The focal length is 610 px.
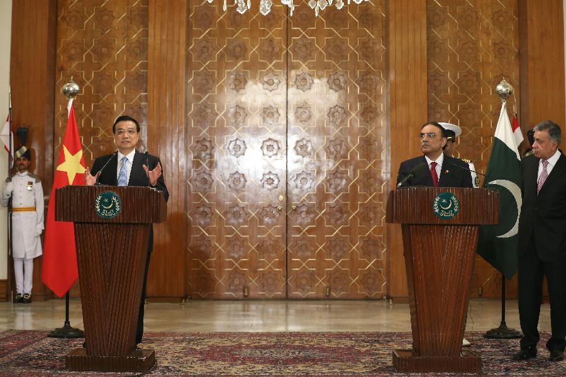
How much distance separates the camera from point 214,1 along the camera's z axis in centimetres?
756

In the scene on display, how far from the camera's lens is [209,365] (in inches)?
158

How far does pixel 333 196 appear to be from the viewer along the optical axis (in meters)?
7.46

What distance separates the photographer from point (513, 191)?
576cm

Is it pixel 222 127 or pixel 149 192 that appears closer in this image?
pixel 149 192

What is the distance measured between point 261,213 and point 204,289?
1156mm

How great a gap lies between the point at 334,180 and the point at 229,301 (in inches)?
76.8

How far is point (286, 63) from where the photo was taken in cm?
750

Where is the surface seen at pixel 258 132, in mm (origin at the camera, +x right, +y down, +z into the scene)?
(-299, -694, 7465)

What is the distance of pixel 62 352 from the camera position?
173 inches

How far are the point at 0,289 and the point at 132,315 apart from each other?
14.0 ft

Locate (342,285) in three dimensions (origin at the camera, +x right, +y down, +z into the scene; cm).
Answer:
(73, 119, 739)

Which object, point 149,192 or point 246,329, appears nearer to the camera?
point 149,192

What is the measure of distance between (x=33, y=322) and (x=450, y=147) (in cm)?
419

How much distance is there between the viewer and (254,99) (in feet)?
24.5

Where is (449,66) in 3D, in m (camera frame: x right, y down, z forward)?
(2.07, -1.52, 7.52)

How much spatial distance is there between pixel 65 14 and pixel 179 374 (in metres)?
5.48

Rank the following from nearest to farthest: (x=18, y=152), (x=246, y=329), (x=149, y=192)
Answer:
(x=149, y=192) < (x=246, y=329) < (x=18, y=152)

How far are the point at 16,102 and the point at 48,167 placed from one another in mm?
868

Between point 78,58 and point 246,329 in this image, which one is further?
point 78,58

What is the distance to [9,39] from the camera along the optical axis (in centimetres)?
739

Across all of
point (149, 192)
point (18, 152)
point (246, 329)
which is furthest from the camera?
point (18, 152)

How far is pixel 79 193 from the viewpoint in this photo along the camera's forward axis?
11.9ft
